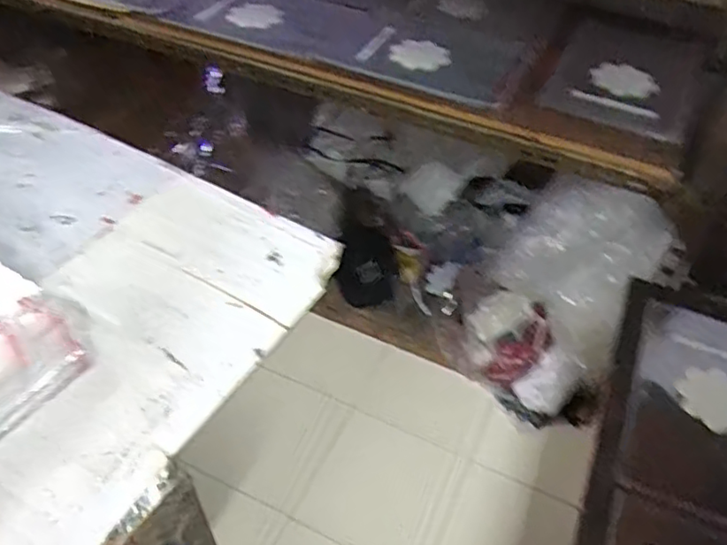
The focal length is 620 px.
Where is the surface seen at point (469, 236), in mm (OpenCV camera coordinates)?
(325, -110, 1893)

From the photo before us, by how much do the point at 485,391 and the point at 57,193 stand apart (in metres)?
1.076

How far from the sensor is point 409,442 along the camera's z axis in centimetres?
145.2

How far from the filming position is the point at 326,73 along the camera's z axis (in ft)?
4.259

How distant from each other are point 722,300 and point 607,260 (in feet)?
0.818

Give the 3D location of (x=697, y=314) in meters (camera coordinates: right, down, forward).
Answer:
(0.642, 0.081, 1.185)

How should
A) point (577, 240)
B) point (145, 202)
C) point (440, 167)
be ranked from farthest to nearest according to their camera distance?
point (440, 167)
point (577, 240)
point (145, 202)

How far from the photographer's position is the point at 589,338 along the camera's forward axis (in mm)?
1436

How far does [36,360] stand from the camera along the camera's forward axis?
560 millimetres

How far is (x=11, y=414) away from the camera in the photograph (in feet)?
1.808

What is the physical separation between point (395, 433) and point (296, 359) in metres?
0.295

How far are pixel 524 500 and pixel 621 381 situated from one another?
0.487 meters

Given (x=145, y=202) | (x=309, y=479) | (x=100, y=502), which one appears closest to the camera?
(x=100, y=502)

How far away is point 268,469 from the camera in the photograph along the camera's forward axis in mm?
1388

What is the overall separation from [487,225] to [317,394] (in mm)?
769

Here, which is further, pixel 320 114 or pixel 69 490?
pixel 320 114

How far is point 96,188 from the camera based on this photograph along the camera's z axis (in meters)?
0.784

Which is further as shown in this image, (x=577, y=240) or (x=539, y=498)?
(x=577, y=240)

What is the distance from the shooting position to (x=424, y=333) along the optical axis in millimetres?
1719

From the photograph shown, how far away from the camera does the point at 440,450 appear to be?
145.4 cm

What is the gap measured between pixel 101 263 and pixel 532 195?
4.490 ft

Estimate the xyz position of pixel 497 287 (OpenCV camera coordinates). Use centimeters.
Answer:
(36.7, 4.2, 168.9)

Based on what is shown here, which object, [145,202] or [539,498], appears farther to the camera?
[539,498]
